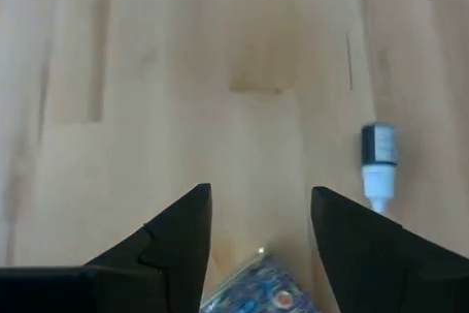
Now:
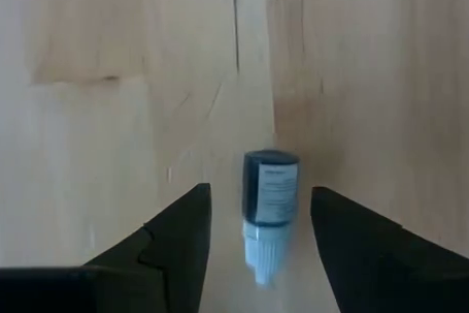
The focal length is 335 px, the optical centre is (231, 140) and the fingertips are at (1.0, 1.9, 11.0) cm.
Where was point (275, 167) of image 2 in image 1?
[384, 127]
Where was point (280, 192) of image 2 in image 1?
[389, 142]
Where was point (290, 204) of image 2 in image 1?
[395, 150]
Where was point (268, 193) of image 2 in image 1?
[382, 142]
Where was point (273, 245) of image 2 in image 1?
[388, 177]
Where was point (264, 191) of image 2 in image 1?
[379, 141]
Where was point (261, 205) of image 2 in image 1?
[377, 149]
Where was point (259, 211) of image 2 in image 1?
[376, 153]
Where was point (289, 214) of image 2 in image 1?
[395, 157]
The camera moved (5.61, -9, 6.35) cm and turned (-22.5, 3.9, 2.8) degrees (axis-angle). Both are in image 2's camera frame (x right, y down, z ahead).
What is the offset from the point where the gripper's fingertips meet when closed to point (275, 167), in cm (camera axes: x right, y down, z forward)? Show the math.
In image 1: (384, 127)
Lens distortion: small
Without the rotation = (384, 127) rotated by (22.5, -3.9, -2.8) degrees = (367, -20)
Parallax in y = -20 − 167 = -187 px
Pixels from centre = -20 − 140 = -160 px
Depth = (focal length × move down − pixels from centre × move ahead) / parallax = (335 × (-9) − (-160) × 6.35) / (-187) = (-3015 − (-1016)) / (-187) = -1999 / (-187) = 10.7 cm
Right of the camera = (x − centre x) × depth / focal length = (275 − 231) × 10.7 / 335 = 1.4 cm
Down from the camera = (y − centre y) × depth / focal length = (167 − 140) × 10.7 / 335 = 0.9 cm
Offset = (right, down, depth) − fingertips = (1.4, 0.9, 10.7) − (1.0, 1.9, 11.0) = (0.4, -1.0, -0.3) cm
If I closed now, would that point be between the fingertips? maybe
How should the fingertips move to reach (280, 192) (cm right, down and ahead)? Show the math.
In image 1: (389, 142)
Lens distortion: small
Without the rotation = (389, 142) rotated by (22.5, -3.9, -2.8) degrees = (370, -2)
Parallax in y = -2 − 192 = -194 px
Pixels from centre = -2 − 140 = -142 px
Depth = (focal length × move down − pixels from centre × move ahead) / parallax = (335 × (-9) − (-142) × 6.35) / (-194) = (-3015 − (-901.7)) / (-194) = -2113.3 / (-194) = 10.9 cm
Right of the camera = (x − centre x) × depth / focal length = (280 − 231) × 10.9 / 335 = 1.6 cm
Down from the camera = (y − centre y) × depth / focal length = (192 − 140) × 10.9 / 335 = 1.7 cm
Offset = (right, down, depth) − fingertips = (1.6, 1.7, 10.9) − (1.0, 1.9, 11.0) = (0.6, -0.2, -0.1) cm
If I closed now, would that point be between the fingertips? yes
